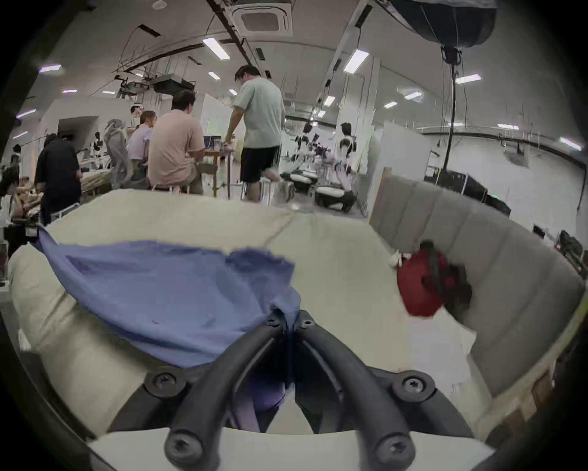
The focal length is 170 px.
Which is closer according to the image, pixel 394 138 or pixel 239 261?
pixel 239 261

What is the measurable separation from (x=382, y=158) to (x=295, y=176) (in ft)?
6.039

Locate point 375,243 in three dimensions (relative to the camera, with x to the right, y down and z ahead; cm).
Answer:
(38.5, 3.4, 77.4)

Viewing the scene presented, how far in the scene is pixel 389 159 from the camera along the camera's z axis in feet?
8.263

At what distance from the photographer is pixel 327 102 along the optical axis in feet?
17.952

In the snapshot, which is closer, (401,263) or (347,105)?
(401,263)

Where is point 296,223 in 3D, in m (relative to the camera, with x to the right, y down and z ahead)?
(0.012, -0.061, 0.833)

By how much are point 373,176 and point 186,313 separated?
10.340 feet

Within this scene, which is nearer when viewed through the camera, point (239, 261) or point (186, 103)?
point (239, 261)

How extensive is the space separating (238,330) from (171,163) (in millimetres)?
1471

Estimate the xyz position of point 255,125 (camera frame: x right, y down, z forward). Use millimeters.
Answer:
(-336, -966, 1319)

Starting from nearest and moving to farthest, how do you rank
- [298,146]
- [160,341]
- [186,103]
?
1. [160,341]
2. [186,103]
3. [298,146]

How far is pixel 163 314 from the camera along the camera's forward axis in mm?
257

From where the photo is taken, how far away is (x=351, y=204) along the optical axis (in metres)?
2.842

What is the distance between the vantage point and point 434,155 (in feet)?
16.626

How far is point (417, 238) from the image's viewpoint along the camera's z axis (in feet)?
1.921

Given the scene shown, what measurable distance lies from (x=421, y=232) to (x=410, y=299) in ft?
0.987

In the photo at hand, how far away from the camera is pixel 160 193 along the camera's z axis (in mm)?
919

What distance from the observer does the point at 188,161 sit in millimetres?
1250

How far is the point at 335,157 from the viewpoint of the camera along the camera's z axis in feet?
8.487

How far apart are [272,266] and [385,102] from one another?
7.584 m

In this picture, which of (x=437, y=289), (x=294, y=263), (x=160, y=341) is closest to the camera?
(x=160, y=341)

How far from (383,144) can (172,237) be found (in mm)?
3132
